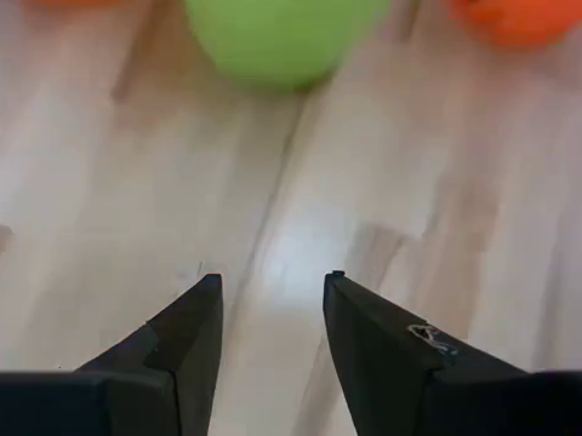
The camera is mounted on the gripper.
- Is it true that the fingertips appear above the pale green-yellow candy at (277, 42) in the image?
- No.
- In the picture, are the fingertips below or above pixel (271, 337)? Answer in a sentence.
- In the picture, the fingertips are above pixel (271, 337).
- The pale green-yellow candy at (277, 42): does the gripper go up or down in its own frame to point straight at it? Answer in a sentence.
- Move up.
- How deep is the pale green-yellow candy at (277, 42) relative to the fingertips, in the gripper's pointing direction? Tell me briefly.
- Something like 118 millimetres.
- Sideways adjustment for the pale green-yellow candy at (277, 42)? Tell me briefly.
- Estimate: 9 millimetres right.
